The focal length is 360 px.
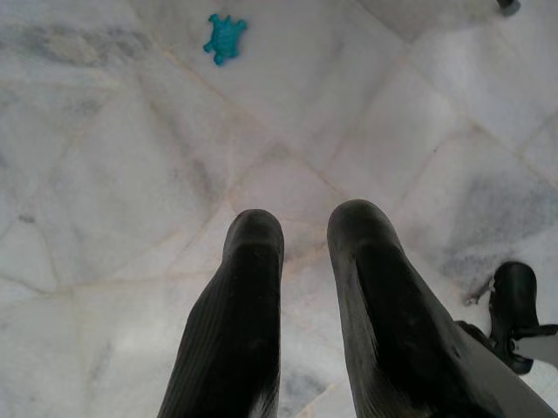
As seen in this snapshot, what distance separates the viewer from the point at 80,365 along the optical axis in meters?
0.685

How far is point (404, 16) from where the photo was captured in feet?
2.077

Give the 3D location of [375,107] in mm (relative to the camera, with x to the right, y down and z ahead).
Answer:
(174, -188, 636)

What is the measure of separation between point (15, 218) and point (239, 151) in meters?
0.464

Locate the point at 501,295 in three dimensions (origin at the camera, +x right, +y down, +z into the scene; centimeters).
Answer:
(37.9, 14.4, 59.7)

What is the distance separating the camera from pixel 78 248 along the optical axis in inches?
26.87

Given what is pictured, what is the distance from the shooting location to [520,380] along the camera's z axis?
0.242 feet

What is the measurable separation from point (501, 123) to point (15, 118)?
0.920m

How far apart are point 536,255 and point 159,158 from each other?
70.6 centimetres

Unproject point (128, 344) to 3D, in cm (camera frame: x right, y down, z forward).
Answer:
(-28.9, 25.6, 67.6)

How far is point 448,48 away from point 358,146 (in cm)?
24.1

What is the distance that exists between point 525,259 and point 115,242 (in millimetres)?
754

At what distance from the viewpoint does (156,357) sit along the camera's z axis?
0.671 m

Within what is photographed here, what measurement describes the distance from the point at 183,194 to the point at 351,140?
0.327m

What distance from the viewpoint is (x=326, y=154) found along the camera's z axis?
2.106 feet

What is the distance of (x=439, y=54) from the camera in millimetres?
631

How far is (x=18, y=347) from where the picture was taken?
695mm

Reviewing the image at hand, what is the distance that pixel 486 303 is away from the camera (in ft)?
2.053
